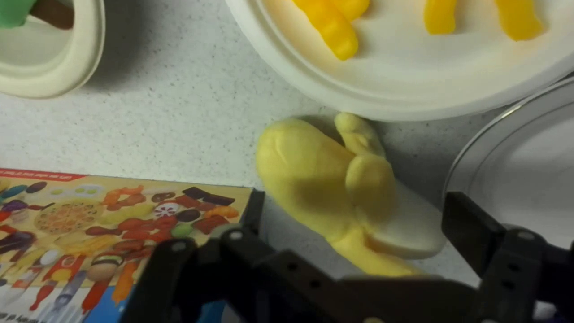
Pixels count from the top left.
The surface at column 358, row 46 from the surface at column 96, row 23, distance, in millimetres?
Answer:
About 125 millimetres
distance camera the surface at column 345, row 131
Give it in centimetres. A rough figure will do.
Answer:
About 18 centimetres
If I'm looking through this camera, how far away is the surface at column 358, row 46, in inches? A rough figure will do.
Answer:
About 6 inches
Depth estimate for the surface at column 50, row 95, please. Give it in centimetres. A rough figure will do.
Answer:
About 19 centimetres
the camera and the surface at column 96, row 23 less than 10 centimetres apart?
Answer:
No
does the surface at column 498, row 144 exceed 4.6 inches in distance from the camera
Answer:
Yes
